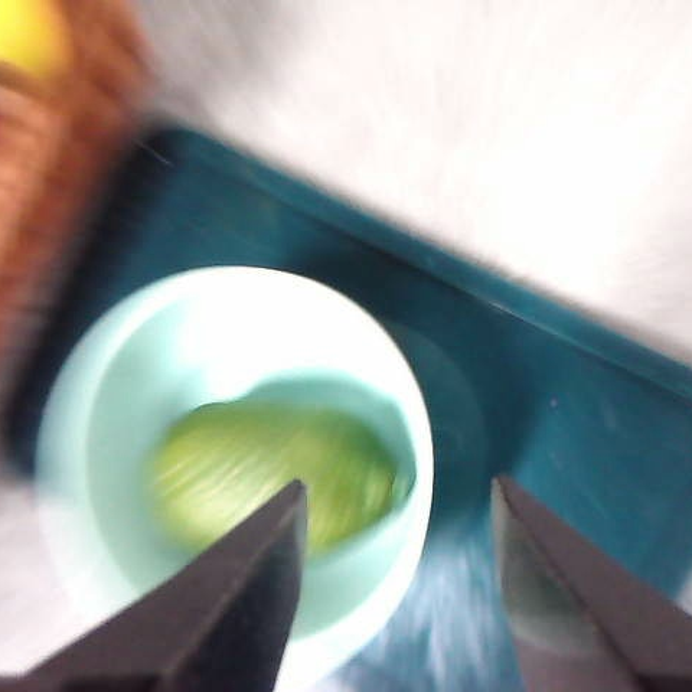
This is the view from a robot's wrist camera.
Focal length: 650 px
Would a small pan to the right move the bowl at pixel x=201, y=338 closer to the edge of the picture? Yes.
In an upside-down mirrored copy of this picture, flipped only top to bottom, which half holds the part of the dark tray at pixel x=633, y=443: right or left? Right.
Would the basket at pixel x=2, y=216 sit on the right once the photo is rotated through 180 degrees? Yes.
